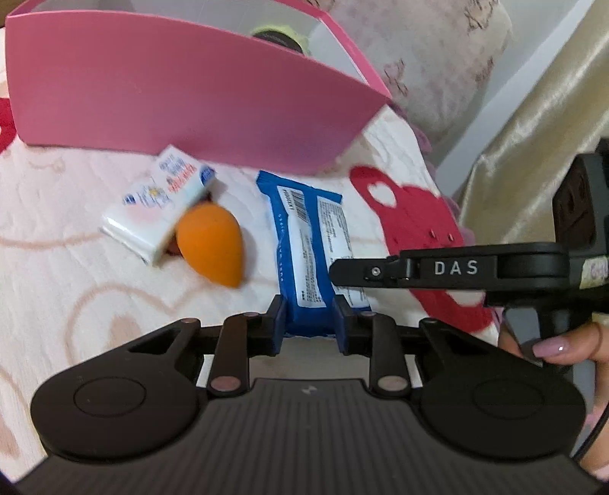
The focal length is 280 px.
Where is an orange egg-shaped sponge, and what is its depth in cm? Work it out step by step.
Location: (208, 234)
Edge pixels: (209, 202), (209, 280)
Span in pixels = 280 − 202 = 78 px
Real span ≈ 4.6 cm
Depth = focal length × real span / span in pixels = 280 × 4.6 / 78 = 16.5 cm
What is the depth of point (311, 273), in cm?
17.4
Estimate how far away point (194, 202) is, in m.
0.172
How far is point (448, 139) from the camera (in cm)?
82.1
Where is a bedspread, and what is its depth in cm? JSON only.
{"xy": [77, 296], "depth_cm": 11.7}
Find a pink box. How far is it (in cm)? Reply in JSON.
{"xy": [138, 76], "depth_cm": 12.9}
